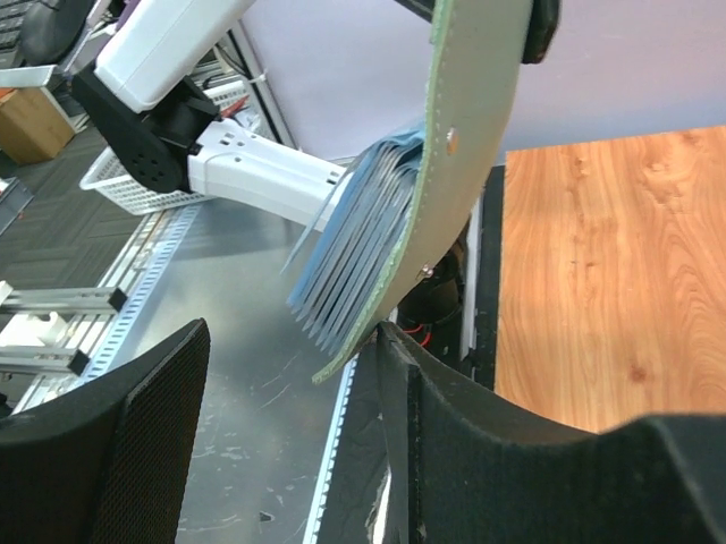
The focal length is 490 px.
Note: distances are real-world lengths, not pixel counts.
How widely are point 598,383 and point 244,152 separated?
0.367 metres

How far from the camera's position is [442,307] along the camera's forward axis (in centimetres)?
49.4

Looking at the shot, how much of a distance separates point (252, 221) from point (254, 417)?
34.6 cm

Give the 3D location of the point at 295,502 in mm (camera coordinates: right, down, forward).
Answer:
(-61, 207, 434)

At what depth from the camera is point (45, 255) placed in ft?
8.382

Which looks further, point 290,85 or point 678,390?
point 290,85

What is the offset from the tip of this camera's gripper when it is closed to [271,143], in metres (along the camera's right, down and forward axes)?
(-0.062, -0.136, 0.290)

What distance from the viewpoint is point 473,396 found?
9.2 cm

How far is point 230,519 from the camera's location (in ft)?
1.433

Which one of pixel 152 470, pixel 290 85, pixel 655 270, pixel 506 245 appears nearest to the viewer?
pixel 152 470

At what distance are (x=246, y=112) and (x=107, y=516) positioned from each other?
83.2 cm

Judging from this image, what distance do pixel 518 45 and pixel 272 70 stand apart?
637 mm

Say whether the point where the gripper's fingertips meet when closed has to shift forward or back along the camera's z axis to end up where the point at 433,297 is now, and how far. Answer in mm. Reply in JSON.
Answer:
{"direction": "forward", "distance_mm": 325}

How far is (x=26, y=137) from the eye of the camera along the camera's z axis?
133.61 inches

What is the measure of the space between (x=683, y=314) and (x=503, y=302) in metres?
0.153

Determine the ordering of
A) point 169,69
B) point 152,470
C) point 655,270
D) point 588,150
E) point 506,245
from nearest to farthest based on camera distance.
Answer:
1. point 152,470
2. point 169,69
3. point 655,270
4. point 506,245
5. point 588,150

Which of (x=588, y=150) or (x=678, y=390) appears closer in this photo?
(x=678, y=390)

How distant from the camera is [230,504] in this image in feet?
1.466

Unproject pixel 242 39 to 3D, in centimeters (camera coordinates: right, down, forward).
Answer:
(-16.5, -31.8, 64.8)

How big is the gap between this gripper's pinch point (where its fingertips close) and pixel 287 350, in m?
0.421

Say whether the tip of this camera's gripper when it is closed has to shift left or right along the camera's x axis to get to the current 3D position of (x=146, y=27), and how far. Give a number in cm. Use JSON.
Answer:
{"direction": "left", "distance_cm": 13.3}

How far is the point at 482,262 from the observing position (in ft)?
1.895

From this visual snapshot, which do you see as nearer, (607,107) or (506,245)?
(506,245)

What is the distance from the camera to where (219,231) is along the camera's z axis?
0.758 meters

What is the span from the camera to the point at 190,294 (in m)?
0.674

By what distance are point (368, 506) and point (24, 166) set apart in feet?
14.397

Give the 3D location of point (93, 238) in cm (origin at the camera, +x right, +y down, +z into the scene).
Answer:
(-147.4, -18.3, 252.4)
